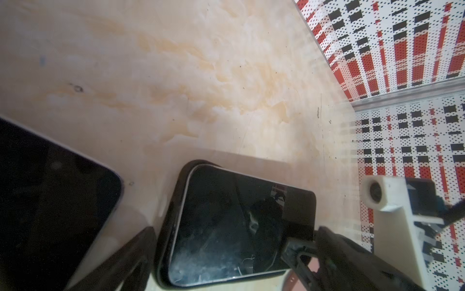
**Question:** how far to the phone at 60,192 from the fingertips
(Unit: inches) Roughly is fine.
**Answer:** 3

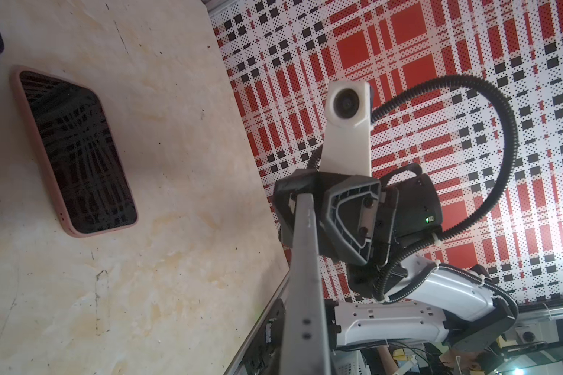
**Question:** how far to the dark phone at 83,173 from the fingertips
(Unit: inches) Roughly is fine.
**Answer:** 11

